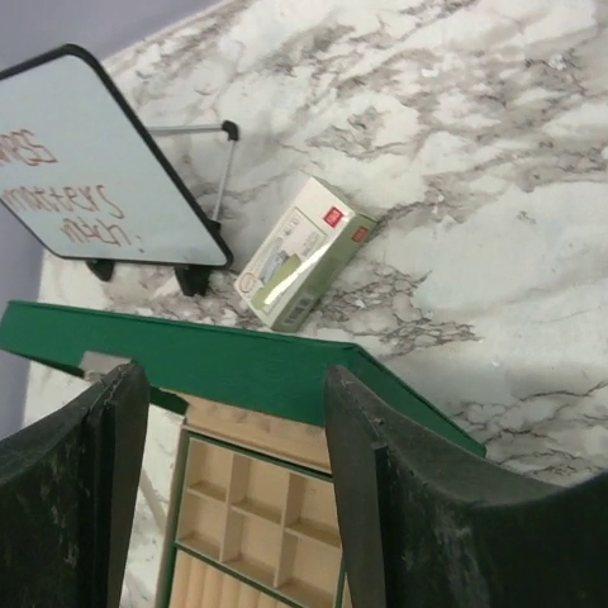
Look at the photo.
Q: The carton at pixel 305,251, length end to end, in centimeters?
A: about 11.2 cm
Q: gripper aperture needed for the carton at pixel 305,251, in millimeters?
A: about 61 mm
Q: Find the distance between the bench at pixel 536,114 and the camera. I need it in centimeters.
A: about 35.7 cm
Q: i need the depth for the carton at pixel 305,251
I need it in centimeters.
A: about 41.4 cm
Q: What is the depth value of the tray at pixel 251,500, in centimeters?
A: about 40.6 cm
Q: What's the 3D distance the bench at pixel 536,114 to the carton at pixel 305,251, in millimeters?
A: about 178 mm
